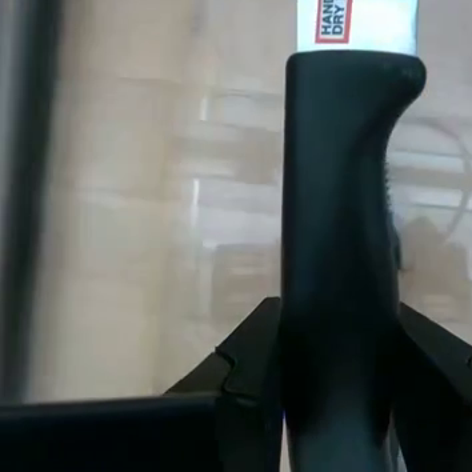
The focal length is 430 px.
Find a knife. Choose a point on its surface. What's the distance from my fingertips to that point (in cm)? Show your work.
Where the fingertips would meet: at (331, 312), depth ≈ 11.0 cm
Knife: at (355, 71), depth ≈ 7.7 cm
Forward = object depth − fingertip depth = 7.7 − 11.0 = -3.3 cm
Right of the fingertips ≈ 0.1 cm
Down from the fingertips ≈ -4.9 cm
Total distance = √(forward² + right² + down²) = √((-3.3)² + 0.1² + (-4.9)²) = 5.9 cm
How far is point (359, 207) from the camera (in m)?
0.079
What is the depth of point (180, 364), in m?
0.171
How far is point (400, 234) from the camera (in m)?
0.158
